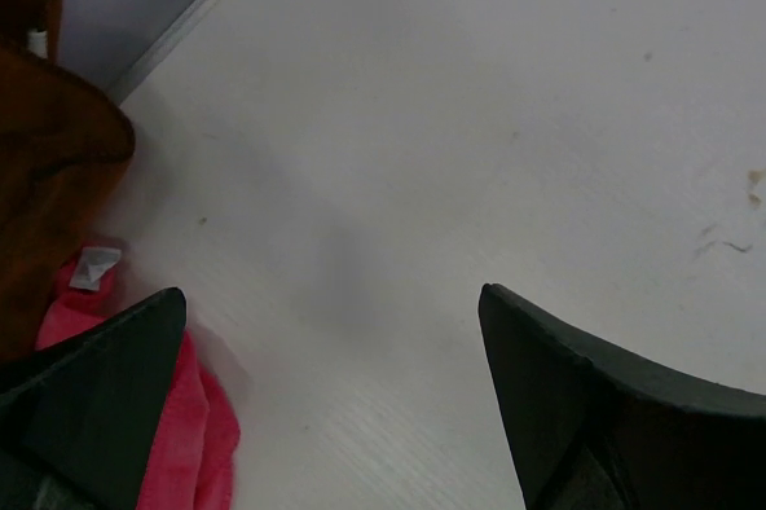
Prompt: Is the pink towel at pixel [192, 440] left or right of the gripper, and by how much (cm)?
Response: left 7.3 cm

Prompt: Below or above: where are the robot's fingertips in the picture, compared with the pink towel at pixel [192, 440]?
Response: above

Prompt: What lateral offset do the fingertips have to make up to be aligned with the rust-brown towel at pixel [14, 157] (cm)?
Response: left 16.2 cm

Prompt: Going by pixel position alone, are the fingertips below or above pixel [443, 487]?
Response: above

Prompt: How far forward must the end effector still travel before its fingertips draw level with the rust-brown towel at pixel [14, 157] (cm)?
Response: 10.5 cm

